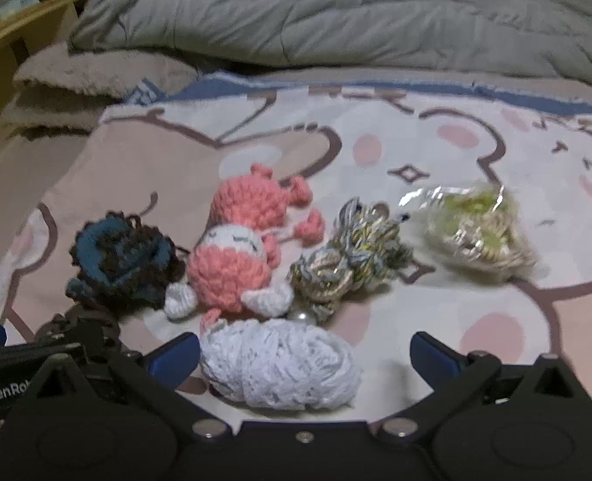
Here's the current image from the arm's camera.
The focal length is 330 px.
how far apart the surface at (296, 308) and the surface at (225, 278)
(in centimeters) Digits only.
4.5
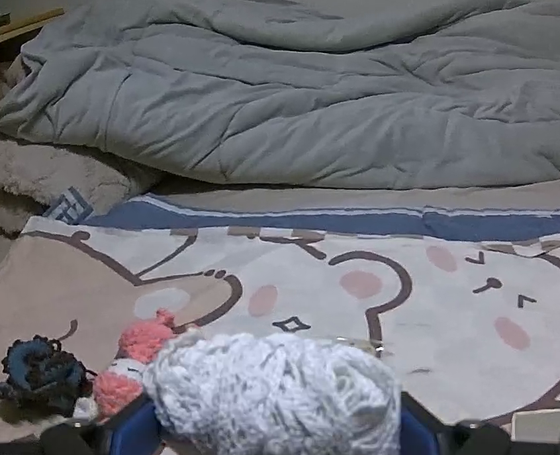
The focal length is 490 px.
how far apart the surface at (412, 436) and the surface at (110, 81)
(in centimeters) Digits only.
77.0
